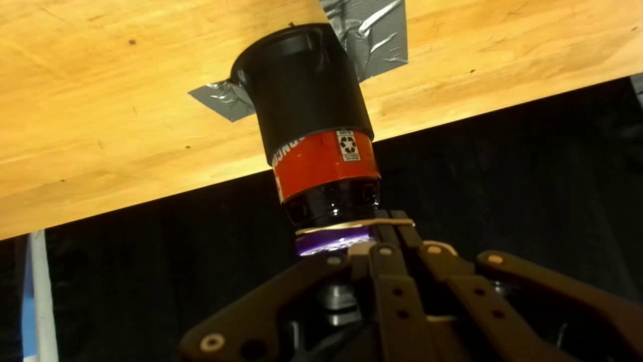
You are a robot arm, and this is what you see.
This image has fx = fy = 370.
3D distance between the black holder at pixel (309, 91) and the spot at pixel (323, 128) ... 27 millimeters.
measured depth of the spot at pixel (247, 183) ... 877 millimeters.
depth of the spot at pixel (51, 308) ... 855 millimeters.
